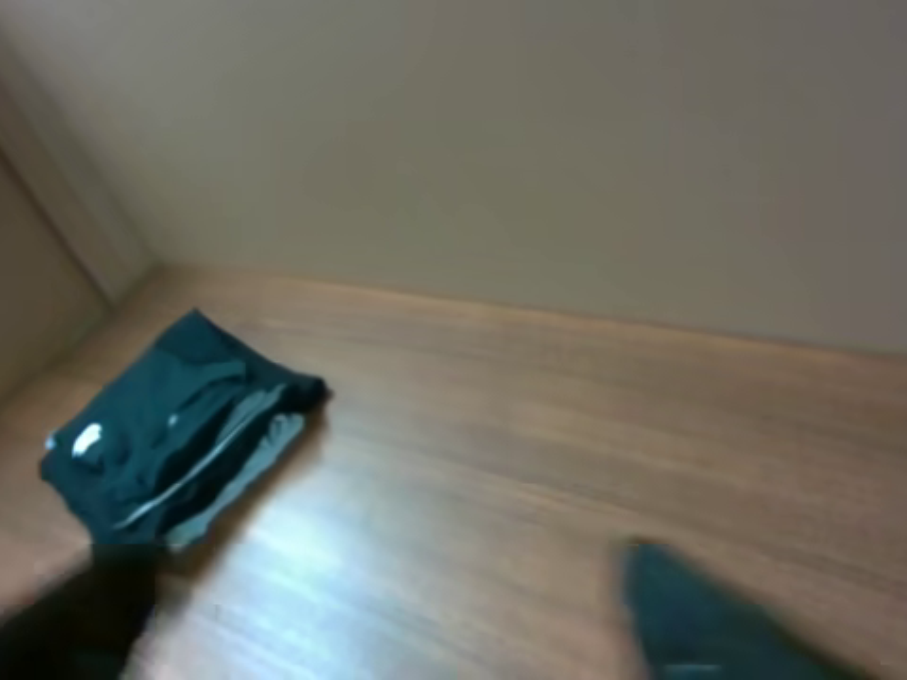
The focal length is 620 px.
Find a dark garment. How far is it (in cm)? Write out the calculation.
Pixel: (159, 442)
Edge pixels: (82, 518), (258, 356)
Span in pixels = √((258 − 82)² + (518 − 356)²) = 239 px
Real span ≈ 25.4 cm
Depth = focal length × real span / span in pixels = 620 × 25.4 / 239 = 65.9 cm
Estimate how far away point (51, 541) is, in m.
0.70
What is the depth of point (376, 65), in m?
0.59
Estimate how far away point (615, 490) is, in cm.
54.8
